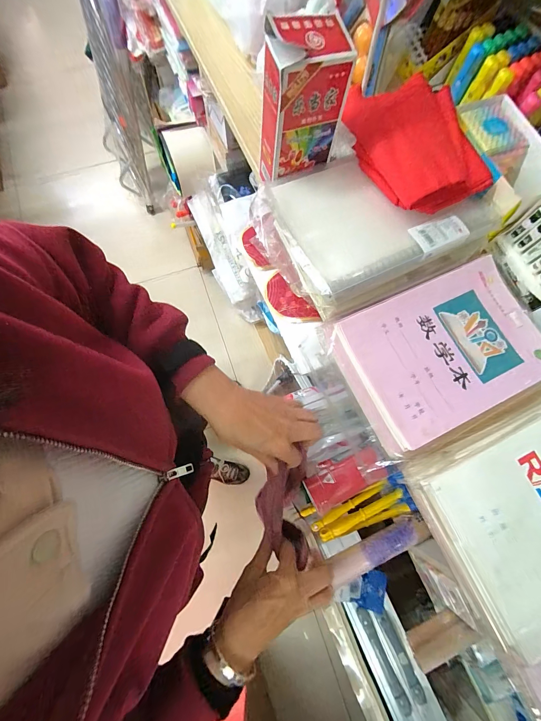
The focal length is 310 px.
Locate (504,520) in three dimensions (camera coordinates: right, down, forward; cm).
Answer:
(24.6, 16.9, 32.5)

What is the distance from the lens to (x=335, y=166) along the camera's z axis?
471mm

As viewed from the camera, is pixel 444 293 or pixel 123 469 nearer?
pixel 123 469

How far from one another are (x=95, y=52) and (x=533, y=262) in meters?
1.623

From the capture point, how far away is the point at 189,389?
32.0 cm

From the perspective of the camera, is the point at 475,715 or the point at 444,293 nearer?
the point at 444,293

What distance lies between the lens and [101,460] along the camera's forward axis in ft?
0.665

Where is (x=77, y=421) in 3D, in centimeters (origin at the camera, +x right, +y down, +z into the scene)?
(-11.8, 3.7, 18.8)

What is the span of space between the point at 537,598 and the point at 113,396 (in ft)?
1.441

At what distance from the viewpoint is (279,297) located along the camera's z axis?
0.632 meters

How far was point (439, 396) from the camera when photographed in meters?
0.398

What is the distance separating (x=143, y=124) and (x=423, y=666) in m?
2.301

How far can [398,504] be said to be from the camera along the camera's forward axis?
0.625m

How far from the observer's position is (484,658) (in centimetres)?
50.2

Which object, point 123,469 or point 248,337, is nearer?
point 123,469

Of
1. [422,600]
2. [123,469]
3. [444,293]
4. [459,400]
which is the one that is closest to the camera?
[123,469]

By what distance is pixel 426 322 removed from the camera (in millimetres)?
428

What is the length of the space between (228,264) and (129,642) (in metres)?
0.868

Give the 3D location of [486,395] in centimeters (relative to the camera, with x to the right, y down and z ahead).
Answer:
(28.0, 4.5, 40.0)

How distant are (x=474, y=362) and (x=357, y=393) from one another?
0.168 metres

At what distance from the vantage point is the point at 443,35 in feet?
1.795

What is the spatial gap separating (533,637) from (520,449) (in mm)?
178

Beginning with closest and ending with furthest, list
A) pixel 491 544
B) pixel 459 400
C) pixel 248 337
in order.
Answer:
pixel 491 544 → pixel 459 400 → pixel 248 337
